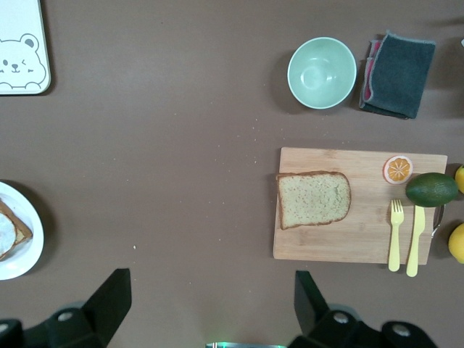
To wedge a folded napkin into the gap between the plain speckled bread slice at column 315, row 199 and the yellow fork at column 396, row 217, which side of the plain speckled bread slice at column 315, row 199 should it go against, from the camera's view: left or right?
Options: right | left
right
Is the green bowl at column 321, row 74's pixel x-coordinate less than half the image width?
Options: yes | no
no
